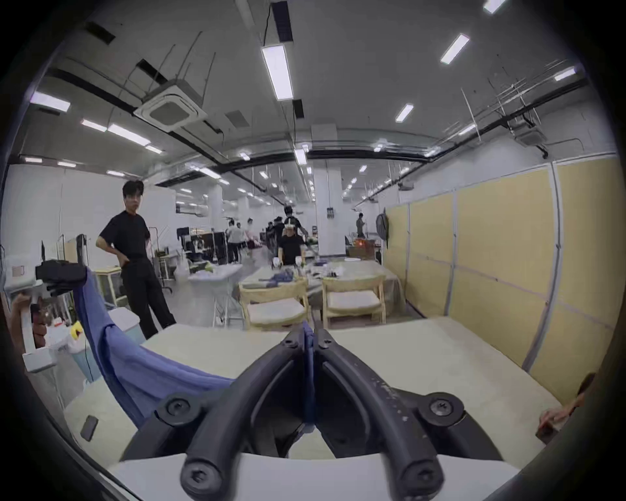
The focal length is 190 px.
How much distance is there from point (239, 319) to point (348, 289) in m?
1.63

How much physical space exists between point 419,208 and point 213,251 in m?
6.65

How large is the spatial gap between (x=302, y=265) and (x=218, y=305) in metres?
1.44

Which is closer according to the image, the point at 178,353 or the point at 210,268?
the point at 178,353

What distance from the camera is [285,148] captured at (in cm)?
634.2

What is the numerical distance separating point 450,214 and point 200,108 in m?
3.85

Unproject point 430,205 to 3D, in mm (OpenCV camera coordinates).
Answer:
(1264, -487, 1704)

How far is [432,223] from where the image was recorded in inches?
66.26

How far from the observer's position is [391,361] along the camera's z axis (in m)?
0.71

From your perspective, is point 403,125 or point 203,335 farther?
point 403,125

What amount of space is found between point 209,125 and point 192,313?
662.1 cm

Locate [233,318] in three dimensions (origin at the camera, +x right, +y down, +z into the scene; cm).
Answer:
(-104.5, 88.4, 219.3)

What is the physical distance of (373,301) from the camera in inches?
60.46

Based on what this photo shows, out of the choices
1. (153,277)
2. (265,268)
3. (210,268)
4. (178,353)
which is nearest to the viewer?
(178,353)

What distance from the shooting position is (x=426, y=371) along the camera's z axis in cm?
58.2

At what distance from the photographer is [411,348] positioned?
77.0 centimetres

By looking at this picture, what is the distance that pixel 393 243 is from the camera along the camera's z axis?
2.86 meters

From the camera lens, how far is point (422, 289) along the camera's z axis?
1905mm

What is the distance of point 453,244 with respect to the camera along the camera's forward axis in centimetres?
133.7

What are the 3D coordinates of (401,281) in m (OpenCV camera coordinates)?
(1.306, 0.455, 2.502)

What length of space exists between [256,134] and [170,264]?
594.8 centimetres

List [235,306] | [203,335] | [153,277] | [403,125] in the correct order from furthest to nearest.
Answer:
[403,125] > [235,306] > [153,277] > [203,335]

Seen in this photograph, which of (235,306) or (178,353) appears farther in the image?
(235,306)
